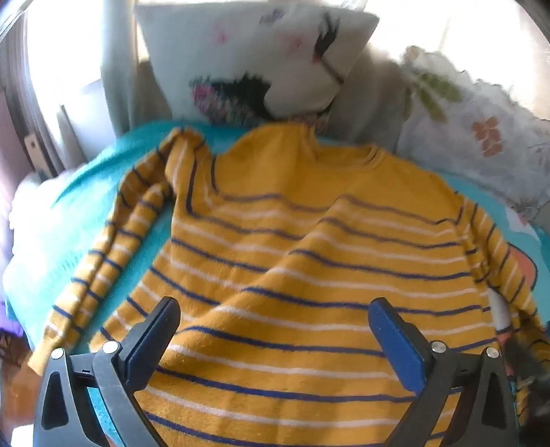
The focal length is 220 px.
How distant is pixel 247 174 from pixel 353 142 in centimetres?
26.0

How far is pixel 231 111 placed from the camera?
35.0 cm

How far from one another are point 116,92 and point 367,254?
1.889 feet

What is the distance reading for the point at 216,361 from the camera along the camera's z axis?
129mm

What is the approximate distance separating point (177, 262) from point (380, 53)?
0.416 metres

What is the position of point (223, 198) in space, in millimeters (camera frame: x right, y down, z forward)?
(-55, -27, 234)

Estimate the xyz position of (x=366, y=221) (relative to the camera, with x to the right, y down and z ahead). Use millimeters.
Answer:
(92, -2, 213)

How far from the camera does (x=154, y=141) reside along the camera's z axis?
0.353 meters

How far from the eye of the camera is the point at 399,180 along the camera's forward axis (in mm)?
274

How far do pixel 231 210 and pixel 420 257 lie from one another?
0.198 m

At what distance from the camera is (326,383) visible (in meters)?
0.116

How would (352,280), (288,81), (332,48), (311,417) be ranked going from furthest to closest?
(288,81), (332,48), (352,280), (311,417)

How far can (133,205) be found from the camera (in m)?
0.232

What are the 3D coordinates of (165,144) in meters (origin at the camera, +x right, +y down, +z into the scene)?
(-0.137, -0.101, 0.248)

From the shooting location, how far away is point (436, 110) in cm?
25.7

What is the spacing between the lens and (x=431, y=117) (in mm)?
271

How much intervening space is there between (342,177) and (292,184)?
0.226 feet

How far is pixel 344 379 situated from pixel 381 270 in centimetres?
9.9

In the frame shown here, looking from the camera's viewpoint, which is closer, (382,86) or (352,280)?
(352,280)

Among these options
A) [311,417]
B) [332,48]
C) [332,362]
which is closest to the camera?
[311,417]

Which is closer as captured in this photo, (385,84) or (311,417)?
(311,417)

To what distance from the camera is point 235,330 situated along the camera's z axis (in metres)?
0.141

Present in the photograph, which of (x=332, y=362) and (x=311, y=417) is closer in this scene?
(x=311, y=417)
